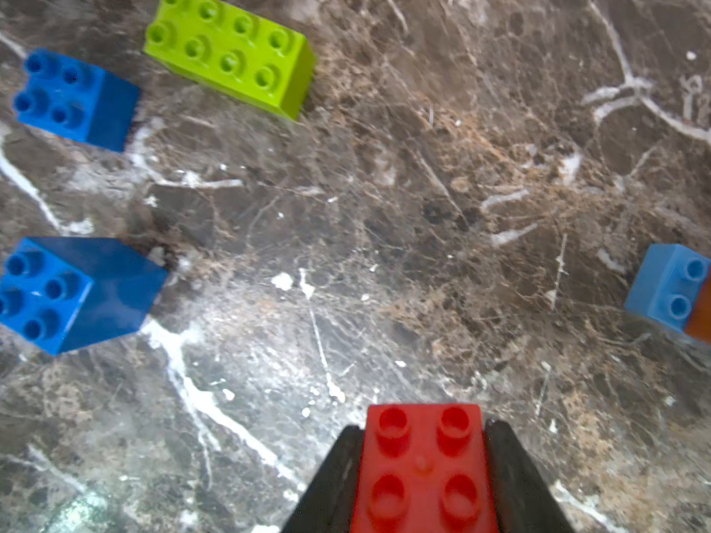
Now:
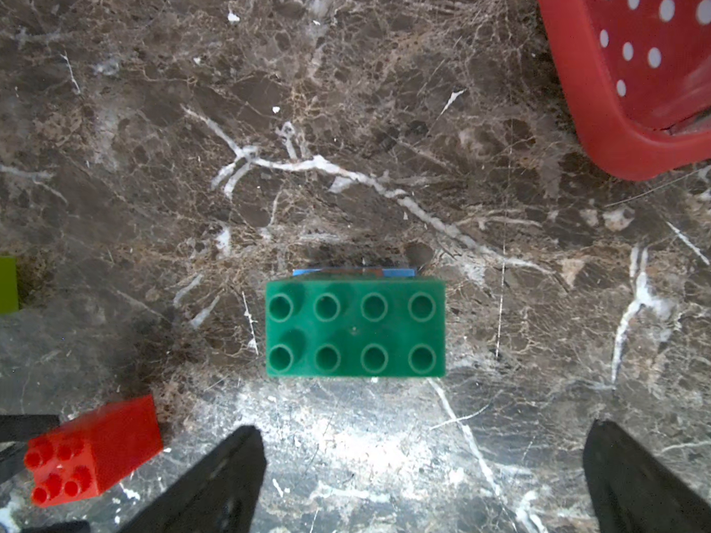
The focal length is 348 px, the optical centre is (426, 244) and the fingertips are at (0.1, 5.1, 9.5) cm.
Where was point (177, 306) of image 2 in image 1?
[483, 211]
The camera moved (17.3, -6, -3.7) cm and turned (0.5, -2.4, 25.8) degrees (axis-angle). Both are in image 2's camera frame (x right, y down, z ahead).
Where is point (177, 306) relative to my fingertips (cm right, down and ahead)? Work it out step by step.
In image 1: (483, 211)
Lens distortion: small
Corrected for the turn = (483, 211) rotated by (-0.5, 2.4, -25.8) degrees = (478, 189)
Shift in x = 478 - 177 = 301 px
Pixels from centre = 478 - 426 = 52 px
Depth = (focal length * move right - pixels from centre * move ahead) / shift = (348 * 17.3 - 52 * (-3.7)) / 301 = (6020.4 - (-192.4)) / 301 = 6212.8 / 301 = 20.6 cm
Right of the camera: about -14.8 cm
Down from the camera: about 3.5 cm
From the fingertips = (right, down, depth) - fingertips = (-14.8, 3.5, 20.6) - (0.1, 5.1, 9.5) = (-14.9, -1.6, 11.1) cm
Between the fingers? no
